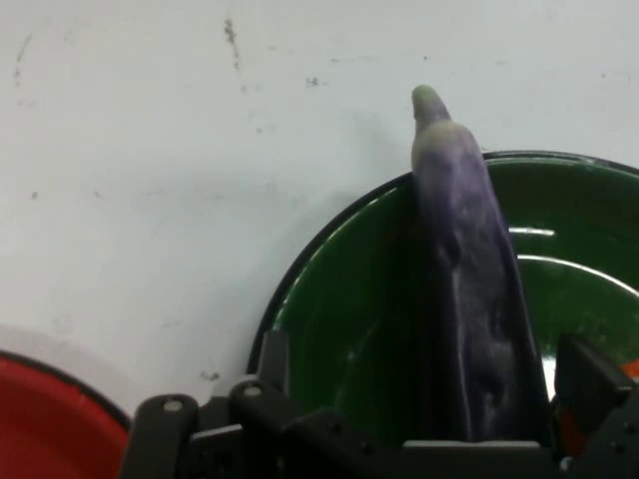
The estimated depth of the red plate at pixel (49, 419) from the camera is 21.4 cm.
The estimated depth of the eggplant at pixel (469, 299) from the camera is 20.5 cm.
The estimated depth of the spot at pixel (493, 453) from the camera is 10.4 cm.
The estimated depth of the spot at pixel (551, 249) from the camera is 26.1 cm.
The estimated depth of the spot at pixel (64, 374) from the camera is 21.5 cm.
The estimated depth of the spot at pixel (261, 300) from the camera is 26.2 cm.
